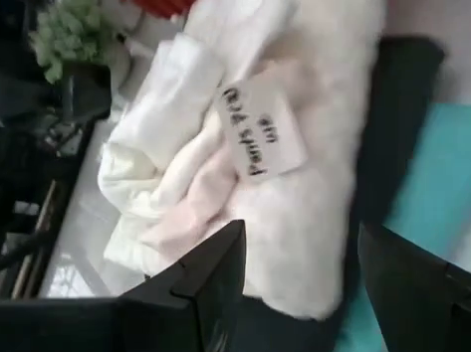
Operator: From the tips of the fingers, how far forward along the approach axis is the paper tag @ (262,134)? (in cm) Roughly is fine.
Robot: 8
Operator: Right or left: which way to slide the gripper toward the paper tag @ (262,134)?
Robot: left
